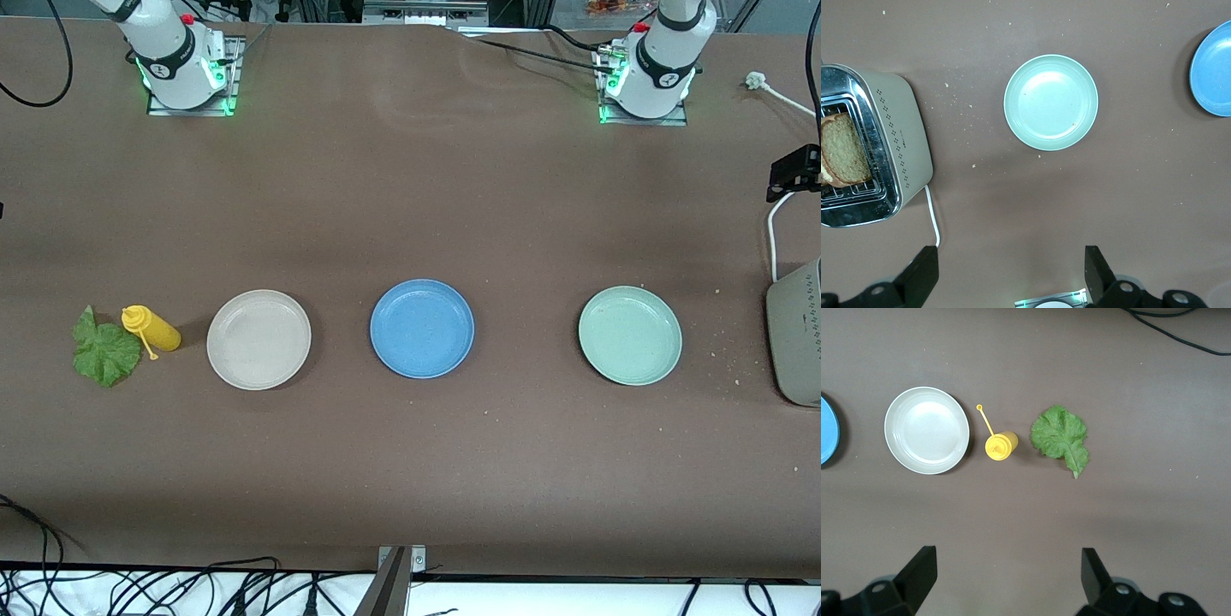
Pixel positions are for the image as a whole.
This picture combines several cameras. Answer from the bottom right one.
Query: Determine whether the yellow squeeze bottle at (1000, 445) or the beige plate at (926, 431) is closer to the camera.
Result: yellow squeeze bottle
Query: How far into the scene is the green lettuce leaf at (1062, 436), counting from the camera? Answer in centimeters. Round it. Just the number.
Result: 56
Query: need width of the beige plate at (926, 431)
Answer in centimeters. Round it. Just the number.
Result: 20
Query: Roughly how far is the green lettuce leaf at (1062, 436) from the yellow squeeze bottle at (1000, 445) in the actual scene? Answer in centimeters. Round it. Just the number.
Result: 18
